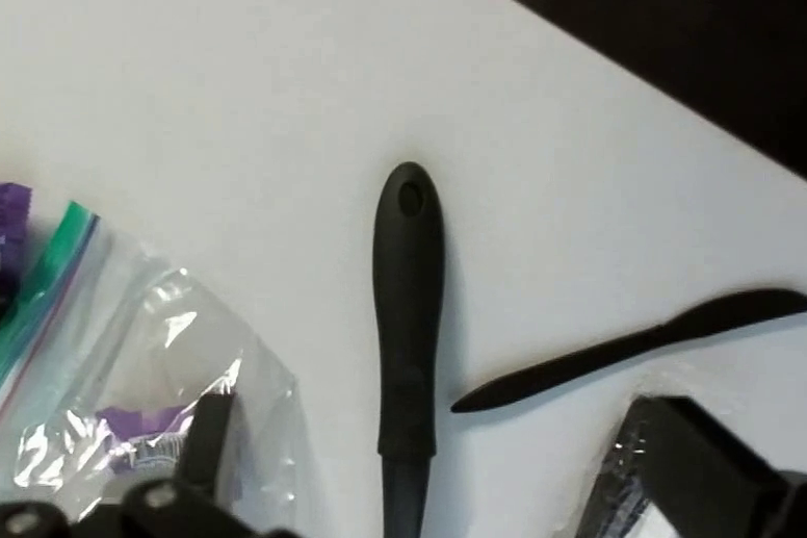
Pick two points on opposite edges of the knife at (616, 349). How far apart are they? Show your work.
Actual span ≈ 14.9 cm
Edge pixels: (462, 397), (801, 292)
Apparent span = √((801 − 462)² + (397 − 292)²) = 355 px
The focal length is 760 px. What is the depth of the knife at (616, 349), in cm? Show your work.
Depth = focal length × actual span / apparent span = 760 × 14.9 / 355 = 31.9 cm
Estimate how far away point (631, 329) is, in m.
0.329
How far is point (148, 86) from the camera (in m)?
0.308
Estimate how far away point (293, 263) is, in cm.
32.2
